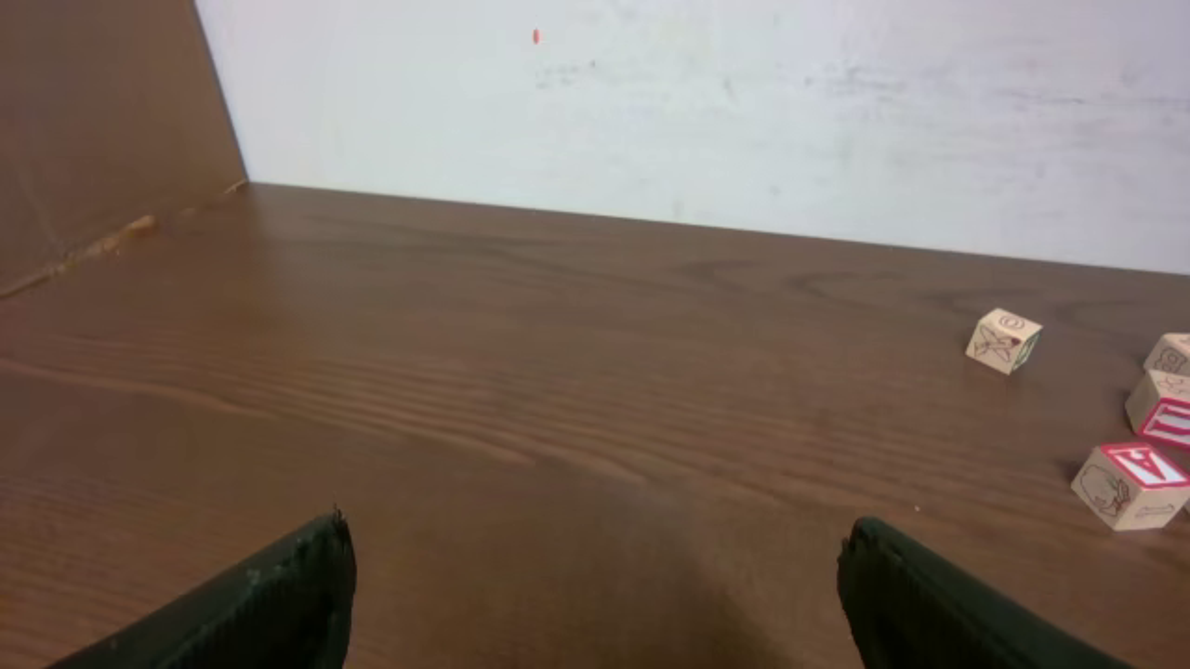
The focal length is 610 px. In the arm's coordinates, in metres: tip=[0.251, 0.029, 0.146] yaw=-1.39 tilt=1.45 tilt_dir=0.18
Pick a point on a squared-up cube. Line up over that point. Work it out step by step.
Squared-up cube: pixel (1129, 484)
Spot straight below the gripper: below the picture
Gap right in the picture ≈ 0.256 m
Gap up in the picture ≈ 0.139 m
Picture right, in the arm's axes = (cos(yaw), sin(yaw)) = (cos(-1.39), sin(-1.39)) = (0.180, -0.984)
Picture up, in the arm's axes = (-sin(yaw), cos(yaw)) = (0.984, 0.180)
Move = gap right × picture right + gap up × picture up = 0.256 × (0.180, -0.984) + 0.139 × (0.984, 0.180) = (0.183, -0.227) m
Target = tip + move = (0.251, 0.029) + (0.183, -0.227) = (0.434, -0.198) m
Length of the move = √(0.183² + (-0.227)²) = 0.292 m
Lined up already (within 0.02 m)? 0.292 ≥ 0.02, so no
